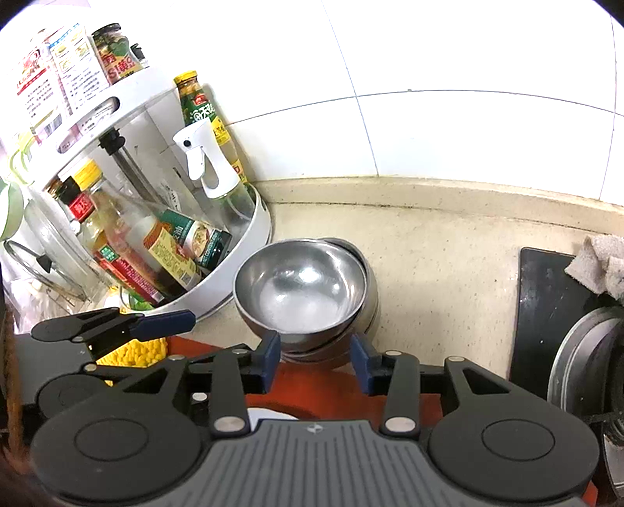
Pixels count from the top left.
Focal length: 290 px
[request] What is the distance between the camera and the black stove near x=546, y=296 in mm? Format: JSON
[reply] {"estimate_mm": 226}
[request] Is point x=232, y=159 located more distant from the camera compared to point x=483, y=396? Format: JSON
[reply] {"estimate": true}
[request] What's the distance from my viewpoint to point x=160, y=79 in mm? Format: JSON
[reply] {"estimate_mm": 257}
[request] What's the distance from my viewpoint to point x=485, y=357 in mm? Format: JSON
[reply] {"estimate_mm": 227}
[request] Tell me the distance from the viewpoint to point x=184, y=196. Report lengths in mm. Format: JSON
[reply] {"estimate_mm": 399}
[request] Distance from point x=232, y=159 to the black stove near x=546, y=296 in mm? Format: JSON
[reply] {"estimate_mm": 458}
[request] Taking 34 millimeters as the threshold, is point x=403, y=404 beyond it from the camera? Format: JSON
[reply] {"estimate": true}
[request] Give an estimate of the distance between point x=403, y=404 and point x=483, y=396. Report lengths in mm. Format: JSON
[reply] {"estimate_mm": 22}
